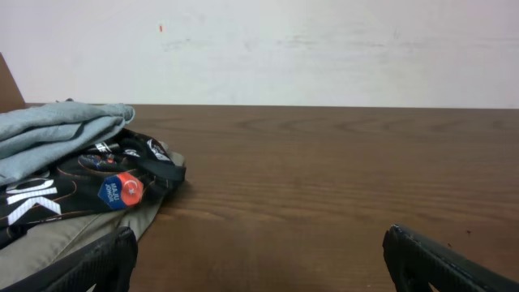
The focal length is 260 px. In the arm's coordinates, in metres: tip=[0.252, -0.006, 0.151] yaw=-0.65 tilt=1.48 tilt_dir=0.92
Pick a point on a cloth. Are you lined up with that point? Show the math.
Cloth: pixel (45, 130)
Going straight down, the gripper lands: below the picture
Error right in the picture ≈ -0.202 m
Error up in the picture ≈ 0.154 m
Picture right, in the arm's axes = (cos(yaw), sin(yaw)) = (cos(-0.65), sin(-0.65)) = (0.796, -0.605)
Picture up, in the arm's axes = (-sin(yaw), cos(yaw)) = (0.605, 0.796)
Move = error right × picture right + error up × picture up = -0.202 × (0.796, -0.605) + 0.154 × (0.605, 0.796) = (-0.068, 0.245) m
New position = tip + move = (0.252, -0.006) + (-0.068, 0.245) = (0.184, 0.239) m
Distance to move = √((-0.068)² + 0.245²) = 0.254 m
Lined up (within 0.02 m)? 0.254 ≥ 0.02, so no
